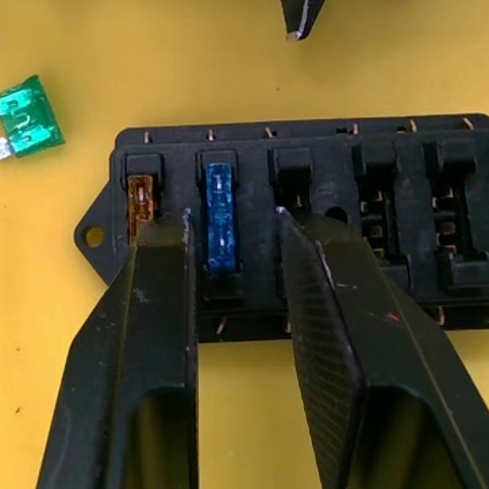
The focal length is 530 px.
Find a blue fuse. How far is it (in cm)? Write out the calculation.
Location: (219, 174)
Edge pixels: (220, 163), (222, 271)
Apparent span = √((222 − 220)² + (271 − 163)²) = 108 px
True span ≈ 2.1 cm
Distance = focal length × true span / apparent span = 530 × 2.1 / 108 = 10.3 cm
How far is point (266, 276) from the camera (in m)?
0.10
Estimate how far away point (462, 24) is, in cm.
14.4
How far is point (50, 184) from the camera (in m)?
0.13
